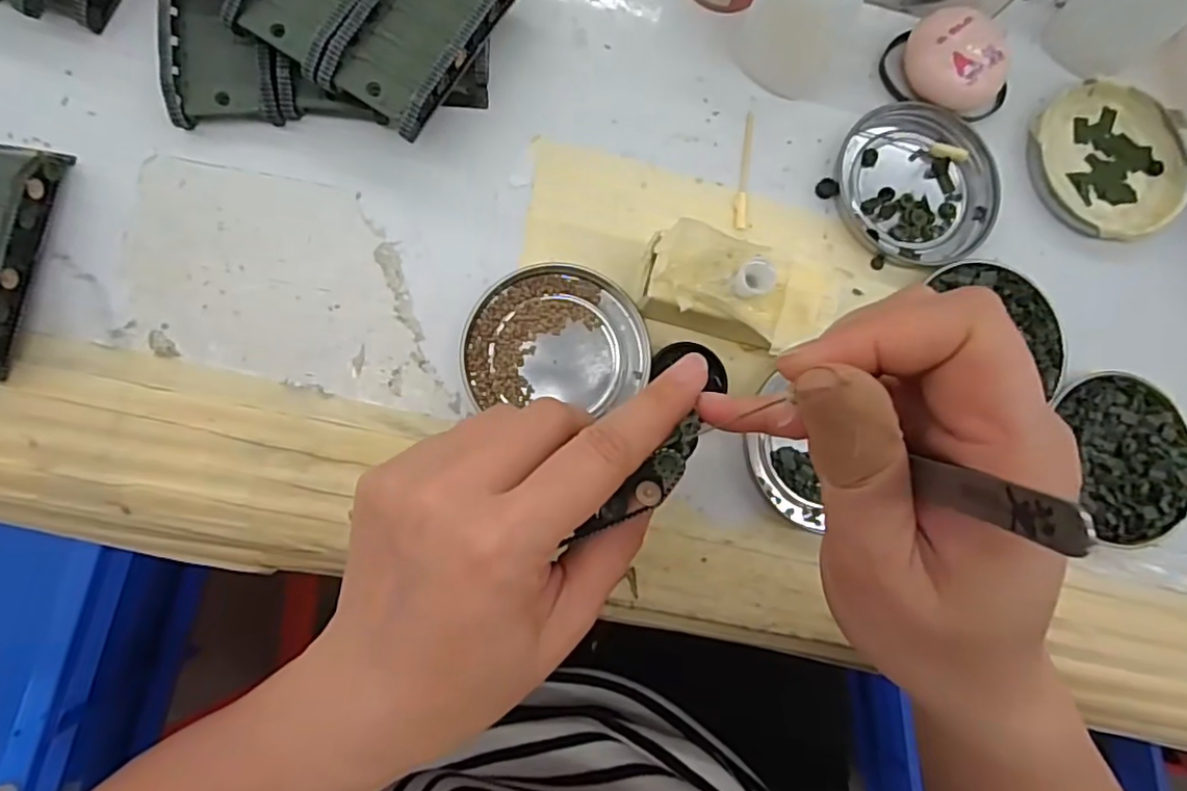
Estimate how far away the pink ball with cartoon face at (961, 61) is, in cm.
30.9
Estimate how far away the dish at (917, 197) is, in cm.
30.9
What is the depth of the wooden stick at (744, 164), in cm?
30.3
